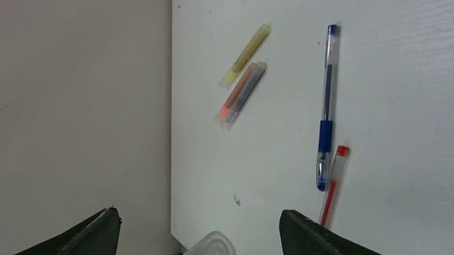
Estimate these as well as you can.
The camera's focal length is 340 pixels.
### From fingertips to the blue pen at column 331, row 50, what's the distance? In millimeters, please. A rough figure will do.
roughly 234 mm

